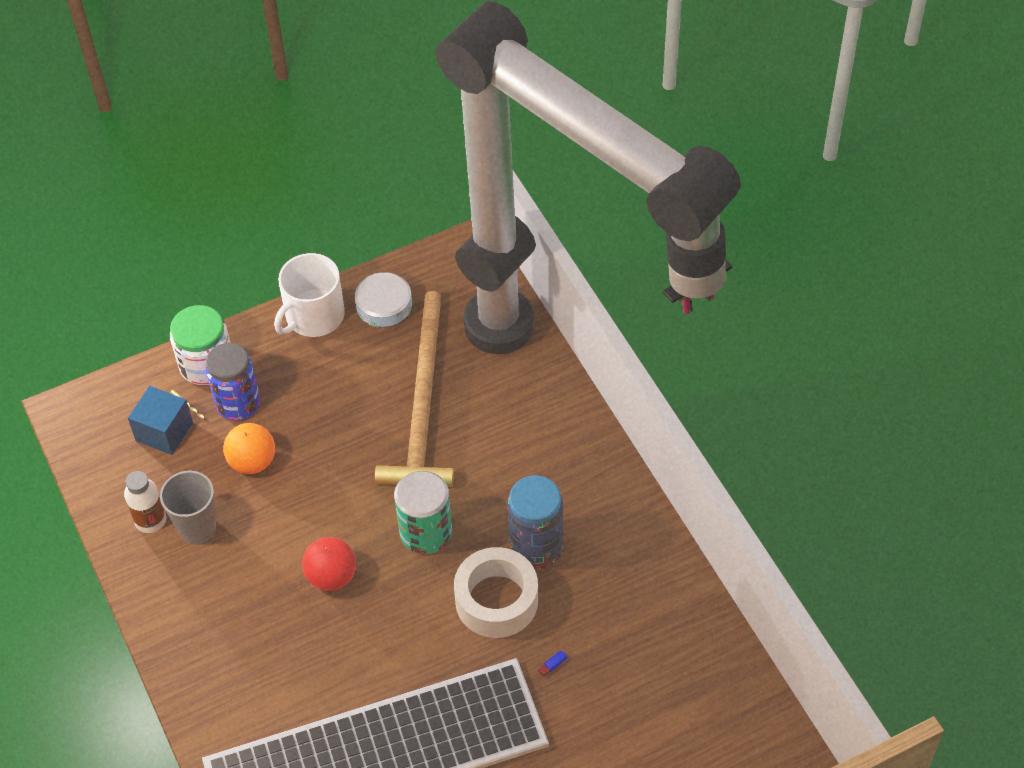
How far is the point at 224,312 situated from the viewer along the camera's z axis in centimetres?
373.4

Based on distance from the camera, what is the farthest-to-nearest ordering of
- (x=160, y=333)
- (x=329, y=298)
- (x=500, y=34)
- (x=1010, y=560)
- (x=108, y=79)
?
(x=108, y=79) > (x=160, y=333) > (x=1010, y=560) > (x=329, y=298) > (x=500, y=34)

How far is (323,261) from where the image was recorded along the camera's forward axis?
2.859m

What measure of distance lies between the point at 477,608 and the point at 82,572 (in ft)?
3.673

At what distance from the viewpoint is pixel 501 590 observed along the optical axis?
2.629m

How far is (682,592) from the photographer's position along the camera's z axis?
2.621 metres

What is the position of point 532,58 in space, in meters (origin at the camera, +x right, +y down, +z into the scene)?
(0.025, -0.403, 2.358)

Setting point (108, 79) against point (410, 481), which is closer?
point (410, 481)

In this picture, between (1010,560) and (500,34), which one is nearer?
(500,34)

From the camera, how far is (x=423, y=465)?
2727 millimetres

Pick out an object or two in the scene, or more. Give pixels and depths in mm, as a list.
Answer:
- can [383, 300]: 2871 mm
- cup [190, 505]: 2688 mm

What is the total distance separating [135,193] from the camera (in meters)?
3.910

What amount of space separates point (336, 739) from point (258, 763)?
0.344 ft

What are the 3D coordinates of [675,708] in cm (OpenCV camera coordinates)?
(21.6, 43.0, 252.4)

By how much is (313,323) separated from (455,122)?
125.0cm

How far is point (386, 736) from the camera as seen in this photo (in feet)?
8.188

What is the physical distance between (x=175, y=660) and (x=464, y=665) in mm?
392

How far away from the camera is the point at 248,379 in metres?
2.730
